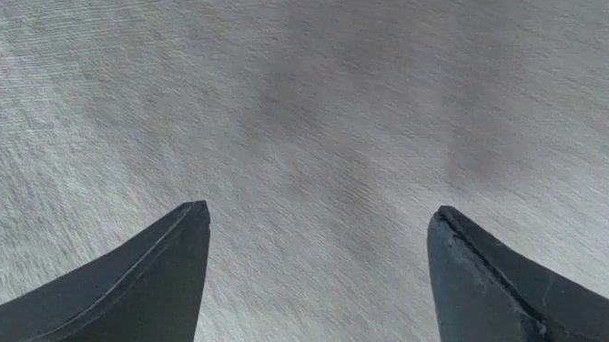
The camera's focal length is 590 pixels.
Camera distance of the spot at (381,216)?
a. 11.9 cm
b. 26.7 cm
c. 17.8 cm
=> c.
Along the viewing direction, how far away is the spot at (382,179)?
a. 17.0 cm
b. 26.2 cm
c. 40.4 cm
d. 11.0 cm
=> a.
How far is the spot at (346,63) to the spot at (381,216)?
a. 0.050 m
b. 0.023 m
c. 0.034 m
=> a.
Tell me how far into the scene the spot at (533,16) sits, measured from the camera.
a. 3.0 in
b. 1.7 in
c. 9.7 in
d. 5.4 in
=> d.
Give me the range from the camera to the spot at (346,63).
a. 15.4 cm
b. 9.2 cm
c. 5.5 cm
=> a.
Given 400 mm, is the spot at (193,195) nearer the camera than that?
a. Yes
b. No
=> a.
